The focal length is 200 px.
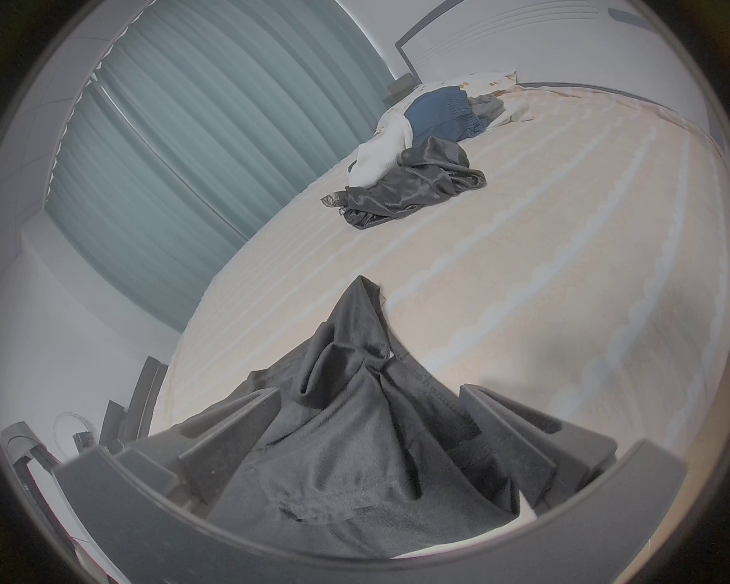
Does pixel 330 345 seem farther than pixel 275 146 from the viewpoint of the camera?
No

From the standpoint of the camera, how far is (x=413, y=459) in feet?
0.31

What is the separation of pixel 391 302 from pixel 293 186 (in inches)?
60.04

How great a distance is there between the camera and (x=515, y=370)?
3.98 inches

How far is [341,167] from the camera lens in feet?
2.79

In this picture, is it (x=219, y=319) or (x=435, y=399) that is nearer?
(x=435, y=399)

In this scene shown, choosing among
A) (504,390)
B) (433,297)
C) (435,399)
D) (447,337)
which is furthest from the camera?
(433,297)

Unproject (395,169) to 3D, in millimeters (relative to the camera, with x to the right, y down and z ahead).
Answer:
(50, -195, 282)

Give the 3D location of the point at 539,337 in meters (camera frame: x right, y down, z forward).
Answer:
(0.115, 0.029, 0.102)

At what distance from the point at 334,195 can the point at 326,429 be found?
13.54 inches

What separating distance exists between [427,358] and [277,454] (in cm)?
15.9

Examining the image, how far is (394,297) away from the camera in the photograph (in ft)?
0.65

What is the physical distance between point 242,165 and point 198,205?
49.0 centimetres

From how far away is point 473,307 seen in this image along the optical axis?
14.3cm

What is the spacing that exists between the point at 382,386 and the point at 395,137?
0.37 metres

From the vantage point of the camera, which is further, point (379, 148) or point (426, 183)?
point (379, 148)

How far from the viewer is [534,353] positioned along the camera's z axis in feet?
0.33

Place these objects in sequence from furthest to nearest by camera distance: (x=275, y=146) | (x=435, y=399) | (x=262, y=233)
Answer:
(x=275, y=146), (x=262, y=233), (x=435, y=399)

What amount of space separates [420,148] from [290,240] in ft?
1.40

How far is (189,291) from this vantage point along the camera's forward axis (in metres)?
1.61

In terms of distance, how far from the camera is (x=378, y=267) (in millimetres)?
239

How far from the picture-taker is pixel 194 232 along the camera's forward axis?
1308 mm

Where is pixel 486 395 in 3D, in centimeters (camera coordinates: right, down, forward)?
(5.6, 4.7, 7.6)
